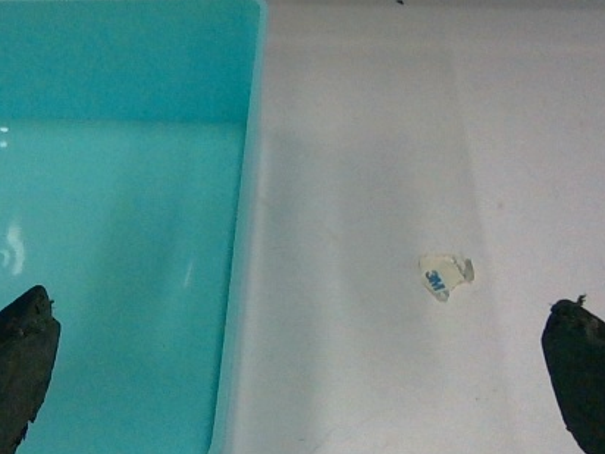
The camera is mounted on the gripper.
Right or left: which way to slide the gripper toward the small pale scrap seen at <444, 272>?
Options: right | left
right

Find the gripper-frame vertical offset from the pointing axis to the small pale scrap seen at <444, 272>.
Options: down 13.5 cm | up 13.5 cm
down 13.5 cm

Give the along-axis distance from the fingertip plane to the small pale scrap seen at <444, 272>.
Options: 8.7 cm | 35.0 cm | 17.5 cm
17.5 cm

